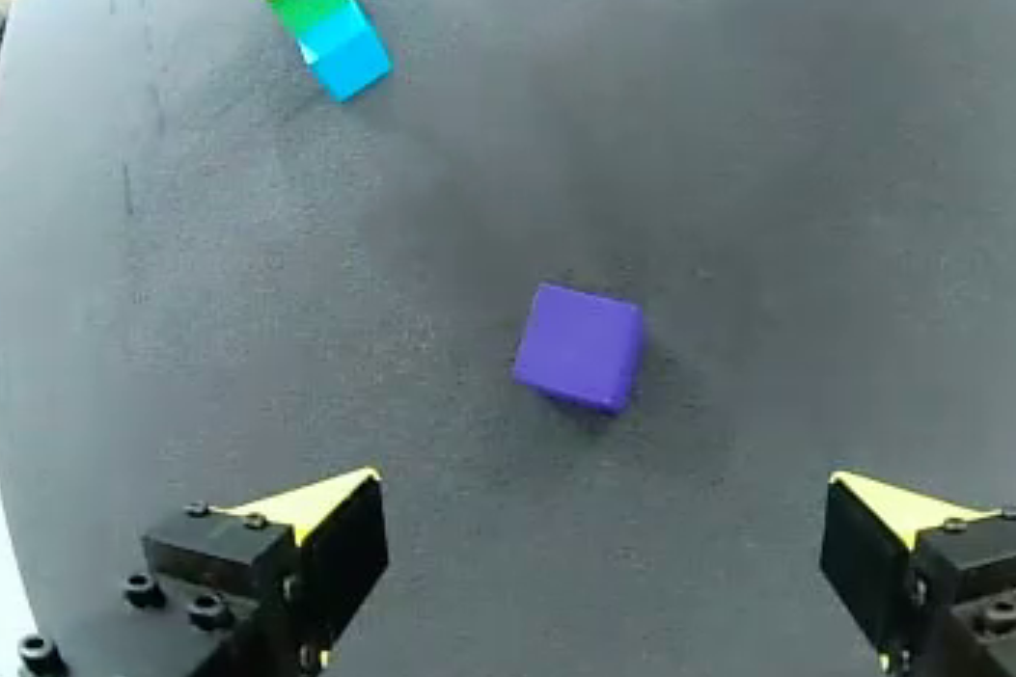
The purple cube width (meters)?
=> 0.035
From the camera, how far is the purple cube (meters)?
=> 0.173
